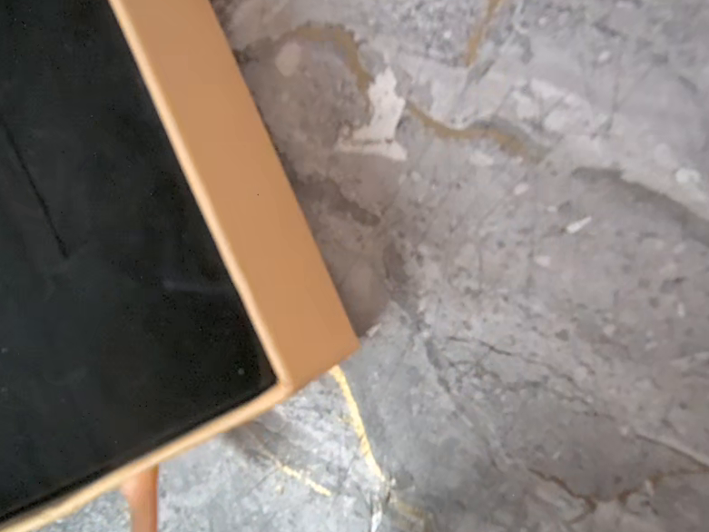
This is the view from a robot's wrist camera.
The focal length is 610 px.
How much farther from the viewer is the spot at pixel column 322, row 415 than the spot at pixel column 675, row 83? Measure in millimeters. Number only. -> 22
Is the spot at pixel column 696, row 439 less than 47 millimetres from the camera? -> No
Estimate, in the real 3D scene, the distance from the spot at pixel column 117, row 399 to the spot at pixel column 696, row 439. Measure in millimeters. Number only. -> 93
